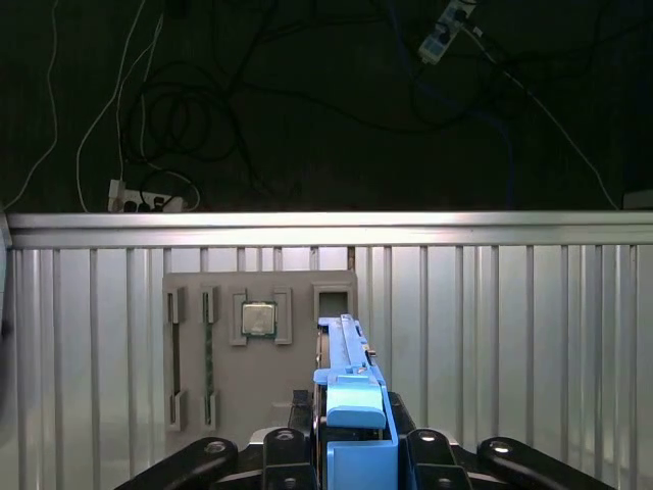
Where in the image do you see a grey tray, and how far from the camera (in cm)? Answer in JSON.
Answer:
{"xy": [195, 348], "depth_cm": 42.1}

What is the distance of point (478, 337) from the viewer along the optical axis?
0.440m

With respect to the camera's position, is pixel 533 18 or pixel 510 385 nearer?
pixel 510 385

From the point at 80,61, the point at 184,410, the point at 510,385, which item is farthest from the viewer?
the point at 80,61

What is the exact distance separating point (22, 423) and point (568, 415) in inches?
23.43

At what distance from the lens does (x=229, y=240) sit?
1.416ft

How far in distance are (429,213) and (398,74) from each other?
0.976m

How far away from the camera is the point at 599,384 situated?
444 millimetres

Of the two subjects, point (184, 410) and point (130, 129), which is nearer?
point (184, 410)

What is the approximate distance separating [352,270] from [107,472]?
34.3 cm

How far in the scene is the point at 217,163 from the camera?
1.254 m

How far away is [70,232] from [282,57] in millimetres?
1010

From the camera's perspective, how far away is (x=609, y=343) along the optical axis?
445 mm

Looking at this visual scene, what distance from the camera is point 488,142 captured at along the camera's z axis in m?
1.278

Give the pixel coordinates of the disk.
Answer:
[322,350]

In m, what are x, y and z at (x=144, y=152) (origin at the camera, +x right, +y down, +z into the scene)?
(-0.568, -0.305, 1.250)

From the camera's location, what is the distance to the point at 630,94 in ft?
4.207

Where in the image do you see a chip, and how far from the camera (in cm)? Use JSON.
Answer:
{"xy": [257, 320], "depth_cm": 41.4}

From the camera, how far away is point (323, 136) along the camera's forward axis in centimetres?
126.0

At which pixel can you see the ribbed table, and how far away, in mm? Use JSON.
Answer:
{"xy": [510, 338], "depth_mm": 442}

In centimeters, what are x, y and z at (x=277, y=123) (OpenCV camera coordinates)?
(-15.4, -39.6, 125.4)
